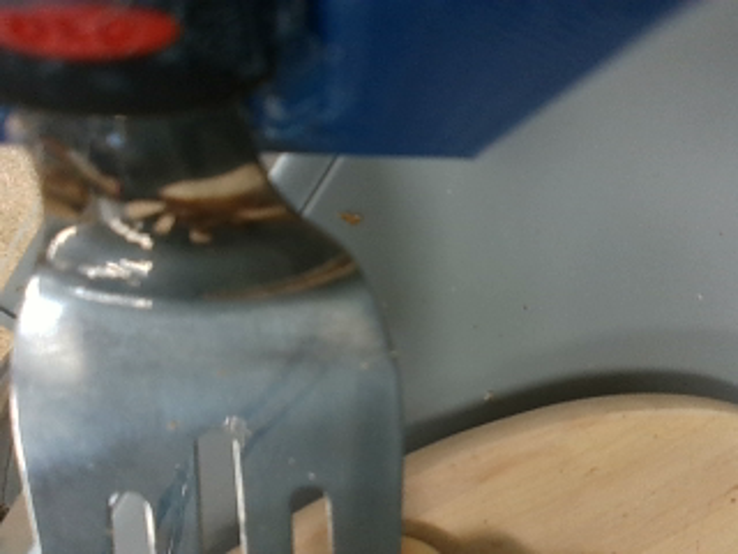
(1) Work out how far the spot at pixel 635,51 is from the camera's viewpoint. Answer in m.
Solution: 0.140 m
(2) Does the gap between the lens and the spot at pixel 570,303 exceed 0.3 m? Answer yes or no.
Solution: no
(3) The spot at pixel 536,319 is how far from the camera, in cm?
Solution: 14.8 cm
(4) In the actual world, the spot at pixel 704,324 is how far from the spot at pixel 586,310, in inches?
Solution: 1.1 in
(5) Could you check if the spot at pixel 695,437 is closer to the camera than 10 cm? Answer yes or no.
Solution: no
